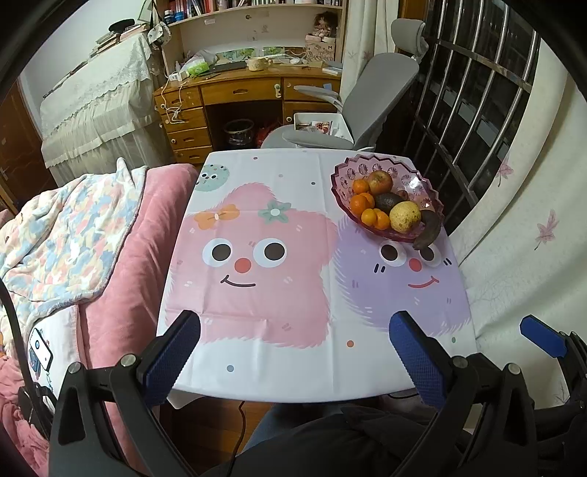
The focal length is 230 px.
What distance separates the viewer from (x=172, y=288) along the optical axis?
0.416m

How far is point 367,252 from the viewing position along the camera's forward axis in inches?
18.16

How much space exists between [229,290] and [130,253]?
457 millimetres

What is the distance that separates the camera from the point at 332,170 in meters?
0.598

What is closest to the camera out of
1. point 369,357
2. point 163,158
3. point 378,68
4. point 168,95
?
point 369,357

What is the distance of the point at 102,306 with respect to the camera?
0.502 metres

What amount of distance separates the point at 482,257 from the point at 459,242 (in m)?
0.080

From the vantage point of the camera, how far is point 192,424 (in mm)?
773

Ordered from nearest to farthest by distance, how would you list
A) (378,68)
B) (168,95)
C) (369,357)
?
(369,357) → (378,68) → (168,95)

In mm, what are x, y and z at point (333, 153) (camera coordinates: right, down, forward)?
(127, -291, 641)

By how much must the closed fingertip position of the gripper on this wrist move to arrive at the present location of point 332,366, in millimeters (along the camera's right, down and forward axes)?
(69, 166, 215)

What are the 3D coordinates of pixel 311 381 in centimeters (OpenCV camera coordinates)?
(3.3, 22.2, 33.3)

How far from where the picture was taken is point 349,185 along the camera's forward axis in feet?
1.709

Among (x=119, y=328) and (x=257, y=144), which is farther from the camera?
(x=257, y=144)

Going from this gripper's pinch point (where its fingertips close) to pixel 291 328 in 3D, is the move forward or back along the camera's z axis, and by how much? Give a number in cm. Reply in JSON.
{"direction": "forward", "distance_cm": 25.2}

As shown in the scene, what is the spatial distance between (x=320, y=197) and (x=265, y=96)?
37.76 inches

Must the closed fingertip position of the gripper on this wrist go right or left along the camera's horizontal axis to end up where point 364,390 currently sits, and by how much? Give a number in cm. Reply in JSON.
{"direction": "right", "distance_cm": 12.4}

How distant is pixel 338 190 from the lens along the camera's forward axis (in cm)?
47.9

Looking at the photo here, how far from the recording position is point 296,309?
401 mm

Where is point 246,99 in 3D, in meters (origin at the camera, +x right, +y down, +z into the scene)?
(-0.269, -0.881, 1.108)

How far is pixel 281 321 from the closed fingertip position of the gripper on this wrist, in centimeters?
27.5

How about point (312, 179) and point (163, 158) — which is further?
point (163, 158)

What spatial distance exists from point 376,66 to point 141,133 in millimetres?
1454

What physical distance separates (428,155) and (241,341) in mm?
882

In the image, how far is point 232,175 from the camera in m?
0.588

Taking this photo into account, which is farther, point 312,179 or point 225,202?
point 312,179

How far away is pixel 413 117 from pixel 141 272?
47.94 inches
